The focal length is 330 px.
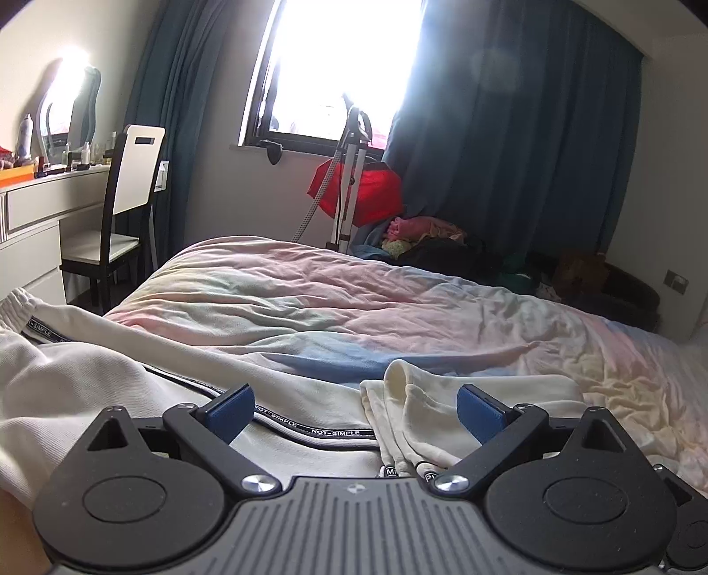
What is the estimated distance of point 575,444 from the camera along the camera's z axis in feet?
0.228

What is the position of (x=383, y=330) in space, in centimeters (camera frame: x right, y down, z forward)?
(4.2, 3.5, 52.0)

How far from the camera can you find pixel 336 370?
0.383 m

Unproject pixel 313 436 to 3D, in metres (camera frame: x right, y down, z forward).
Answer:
(-0.038, 0.110, 0.269)

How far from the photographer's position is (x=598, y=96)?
1327 mm

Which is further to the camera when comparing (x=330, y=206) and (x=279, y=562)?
(x=330, y=206)

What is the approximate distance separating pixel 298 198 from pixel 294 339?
1453 mm

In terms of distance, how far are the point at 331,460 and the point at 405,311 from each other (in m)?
0.387

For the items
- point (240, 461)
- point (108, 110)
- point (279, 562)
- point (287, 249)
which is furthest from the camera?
point (108, 110)

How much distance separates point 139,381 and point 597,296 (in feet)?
5.068

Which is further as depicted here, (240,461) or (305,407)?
(305,407)

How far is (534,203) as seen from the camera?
5.406 ft

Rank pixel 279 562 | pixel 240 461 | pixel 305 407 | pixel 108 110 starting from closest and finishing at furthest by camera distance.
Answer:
pixel 279 562 < pixel 240 461 < pixel 305 407 < pixel 108 110

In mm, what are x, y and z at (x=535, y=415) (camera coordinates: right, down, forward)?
(56, 33, 89)

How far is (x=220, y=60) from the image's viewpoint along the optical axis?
1.369 meters

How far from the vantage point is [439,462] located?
9.47 inches

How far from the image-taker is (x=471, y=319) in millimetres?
620

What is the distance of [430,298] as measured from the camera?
0.674 m

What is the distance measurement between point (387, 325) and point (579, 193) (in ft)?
6.155

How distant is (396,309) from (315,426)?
0.347m

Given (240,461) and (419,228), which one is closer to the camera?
(240,461)

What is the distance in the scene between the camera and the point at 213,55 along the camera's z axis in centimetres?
129.8

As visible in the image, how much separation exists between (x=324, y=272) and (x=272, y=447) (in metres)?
0.434
